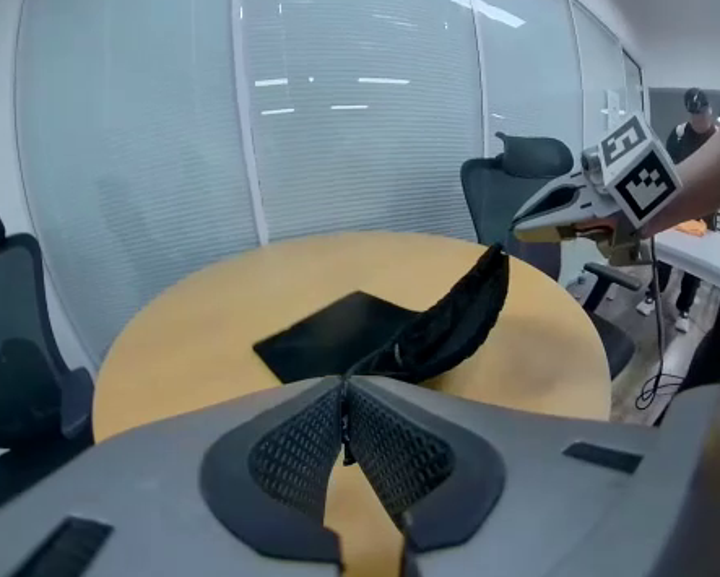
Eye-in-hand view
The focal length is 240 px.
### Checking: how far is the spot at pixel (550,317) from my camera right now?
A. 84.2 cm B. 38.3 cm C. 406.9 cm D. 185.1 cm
B. 38.3 cm

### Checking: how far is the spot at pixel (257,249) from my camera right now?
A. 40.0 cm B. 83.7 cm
B. 83.7 cm

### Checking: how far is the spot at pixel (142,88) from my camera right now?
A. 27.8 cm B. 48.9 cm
B. 48.9 cm

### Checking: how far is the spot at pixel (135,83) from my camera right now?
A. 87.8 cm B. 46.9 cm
B. 46.9 cm

